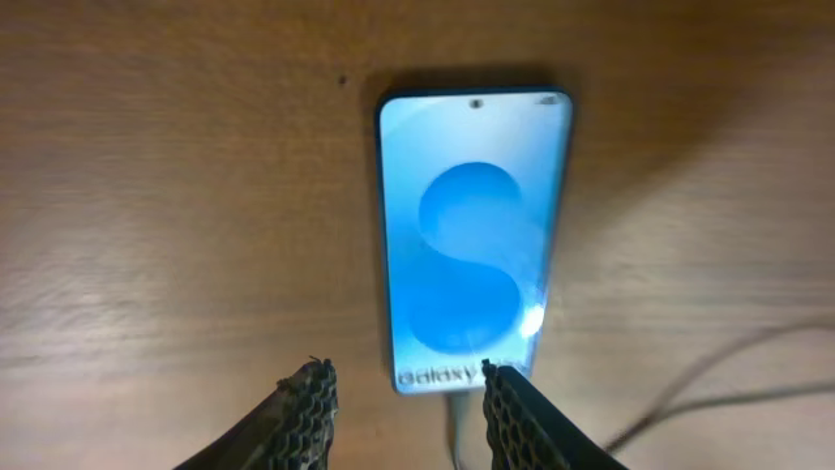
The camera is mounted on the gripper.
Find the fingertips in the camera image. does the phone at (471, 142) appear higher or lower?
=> Higher.
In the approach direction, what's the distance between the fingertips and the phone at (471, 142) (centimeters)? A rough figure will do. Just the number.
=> 9
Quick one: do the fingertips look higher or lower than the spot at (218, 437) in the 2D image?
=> Higher.
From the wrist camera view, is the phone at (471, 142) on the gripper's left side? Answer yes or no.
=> No.
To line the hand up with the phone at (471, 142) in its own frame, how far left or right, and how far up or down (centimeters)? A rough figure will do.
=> 2 to the right and 3 up
